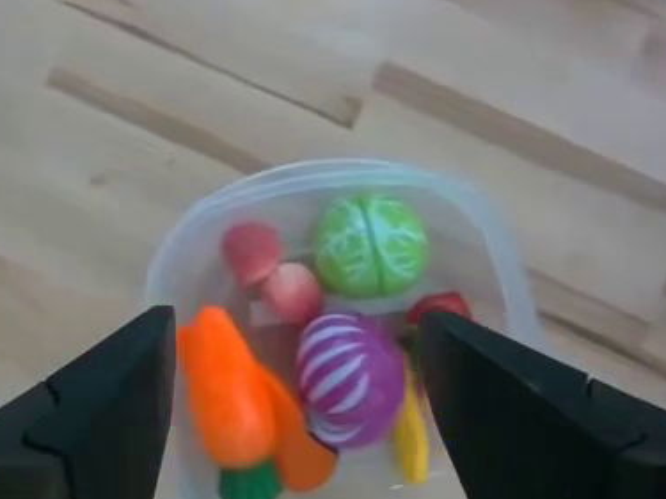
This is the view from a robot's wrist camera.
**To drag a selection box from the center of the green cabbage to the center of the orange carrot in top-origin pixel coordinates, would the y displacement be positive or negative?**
positive

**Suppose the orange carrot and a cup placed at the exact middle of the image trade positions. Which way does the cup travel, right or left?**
left

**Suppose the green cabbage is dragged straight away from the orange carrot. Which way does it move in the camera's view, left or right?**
right

